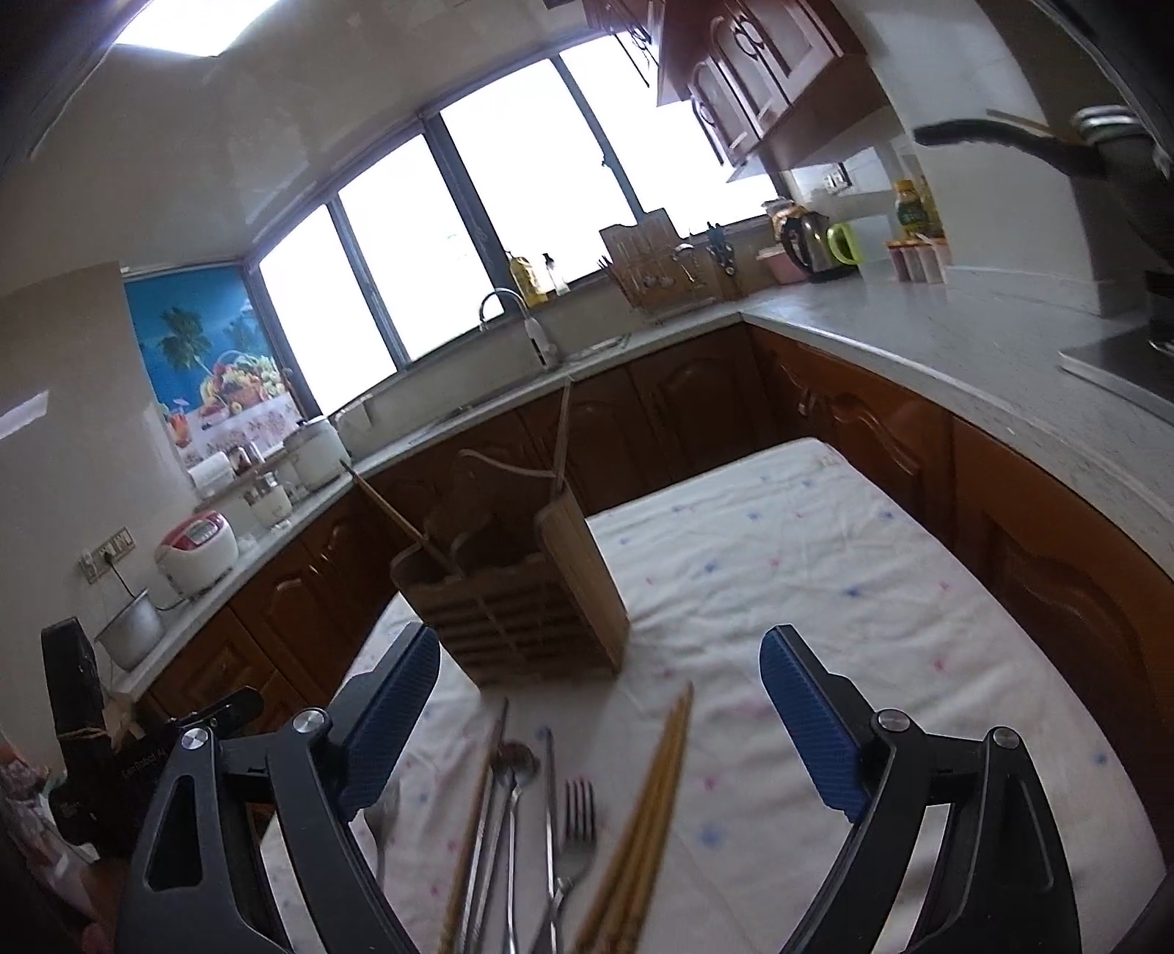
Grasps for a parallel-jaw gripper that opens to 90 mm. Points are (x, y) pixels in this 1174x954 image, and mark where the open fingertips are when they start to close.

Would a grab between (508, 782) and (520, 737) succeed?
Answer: Yes

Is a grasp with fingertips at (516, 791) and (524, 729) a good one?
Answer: Yes

